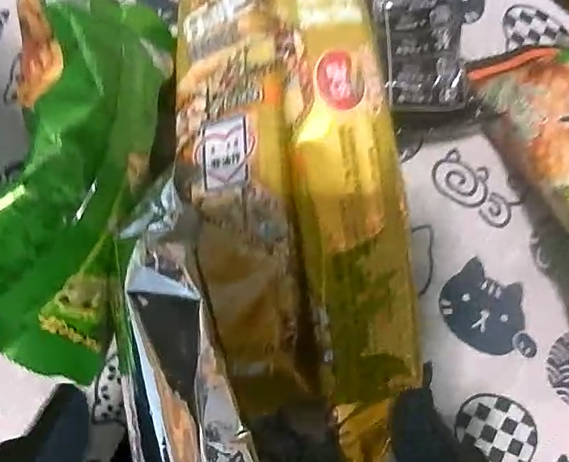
> Straight-line distance, the spot at [303, 135] to the spot at [204, 409] in centimetres? Tell me briefly.
8.1cm
> Straight-line distance, the spot at [481, 65] to the spot at [450, 192] in centimetres? Tell me briefly.
5.9cm
> Straight-line distance, the spot at [422, 442] to the spot at [481, 126] in centimetres? Tell me briefly.
15.8cm
> The spot at [481, 65] is how far from the camera in centimetres? Tell me briefly.
That's 19.8cm.
> ok so the spot at [204, 409] and the spot at [481, 126], which one is further away from the camera in this shot
Tell me briefly.
The spot at [481, 126] is deeper.
> quick check: the spot at [109, 50] or the spot at [422, 442] closer to cam? Tell me briefly.
the spot at [422, 442]
> Is the spot at [303, 135] less than 30cm from the camera?
Yep.
> Is the gap between the camera and the spot at [450, 192] smaller than 30cm?
Yep.
